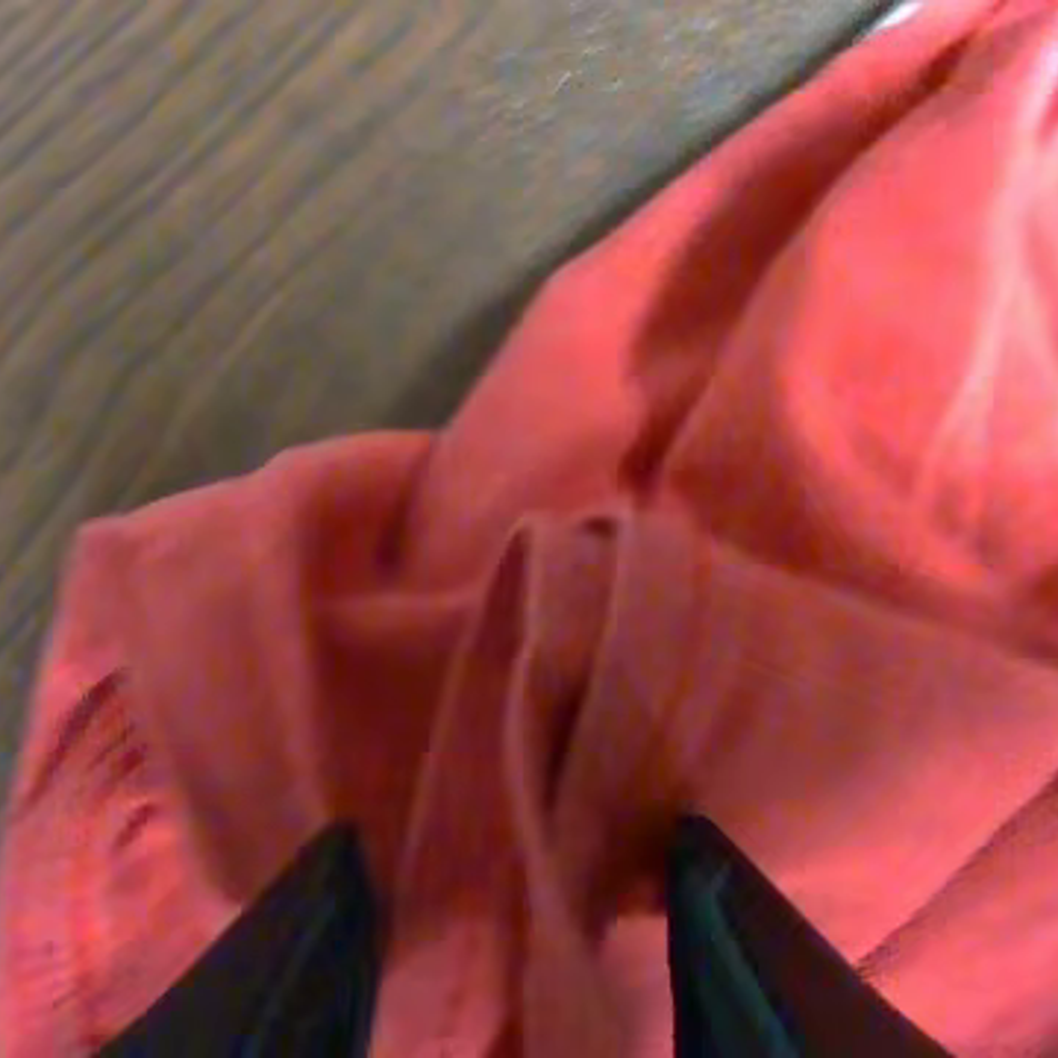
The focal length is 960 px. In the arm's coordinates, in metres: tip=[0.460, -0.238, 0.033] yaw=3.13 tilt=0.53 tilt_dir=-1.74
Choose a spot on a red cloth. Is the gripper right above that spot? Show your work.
Red cloth: at (912, 545)
Spot straight below the gripper: (499, 804)
Gap right in the picture ~ 0.053 m
Gap up in the picture ~ 0.035 m
Picture right, in the arm's axes = (cos(yaw), sin(yaw)) = (cos(3.13), sin(3.13)) = (-1.000, 0.012)
Picture up, in the arm's axes = (-sin(yaw), cos(yaw)) = (-0.012, -1.000)
Move = gap right * picture right + gap up * picture up = 0.053 * (-1.000, 0.012) + 0.035 * (-0.012, -1.000) = (-0.053, -0.034) m
Goal = tip + move = (0.460, -0.238) + (-0.053, -0.034) = (0.407, -0.272) m
Distance to move = sqrt((-0.053)**2 + (-0.034)**2) = 0.063 m
Lined up (within 0.02 m)? 0.063 >= 0.02, so no
